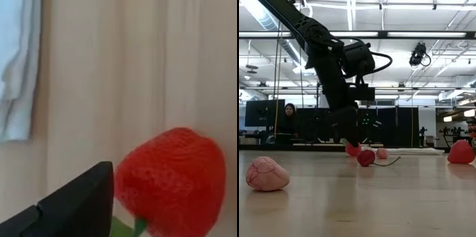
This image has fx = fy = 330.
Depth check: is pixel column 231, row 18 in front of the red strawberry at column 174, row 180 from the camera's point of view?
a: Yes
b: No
b
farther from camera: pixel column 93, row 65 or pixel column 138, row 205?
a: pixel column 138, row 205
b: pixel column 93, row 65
b
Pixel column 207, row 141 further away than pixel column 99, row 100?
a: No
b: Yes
a
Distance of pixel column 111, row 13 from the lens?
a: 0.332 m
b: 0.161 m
b
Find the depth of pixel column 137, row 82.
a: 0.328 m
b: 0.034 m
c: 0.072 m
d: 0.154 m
d
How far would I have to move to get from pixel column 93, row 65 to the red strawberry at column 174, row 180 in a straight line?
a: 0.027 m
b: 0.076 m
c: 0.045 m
b
